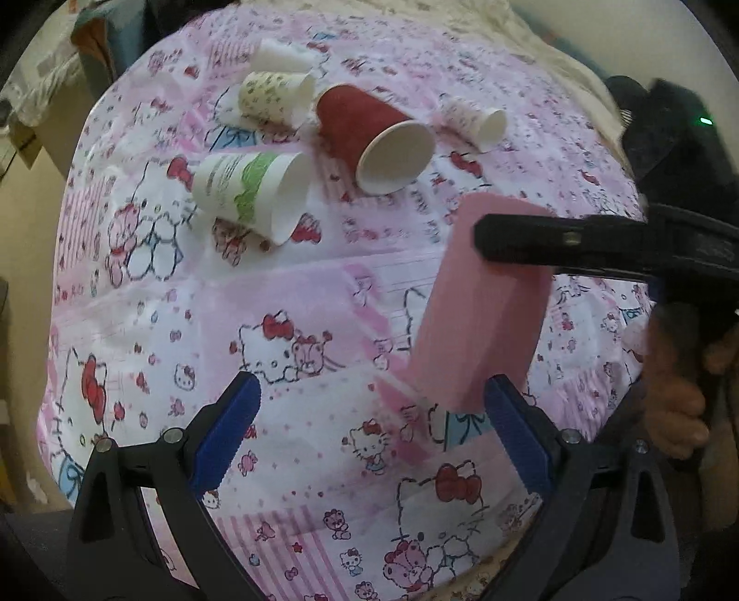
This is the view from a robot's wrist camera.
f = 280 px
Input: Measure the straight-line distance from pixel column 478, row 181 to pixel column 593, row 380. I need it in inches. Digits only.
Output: 11.0
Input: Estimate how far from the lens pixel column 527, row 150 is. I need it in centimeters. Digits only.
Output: 36.4
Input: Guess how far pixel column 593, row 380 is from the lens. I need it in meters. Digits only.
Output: 0.243
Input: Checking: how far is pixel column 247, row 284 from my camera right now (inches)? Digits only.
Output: 8.0
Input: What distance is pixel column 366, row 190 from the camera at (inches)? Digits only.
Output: 9.8
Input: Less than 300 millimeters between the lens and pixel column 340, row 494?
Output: yes
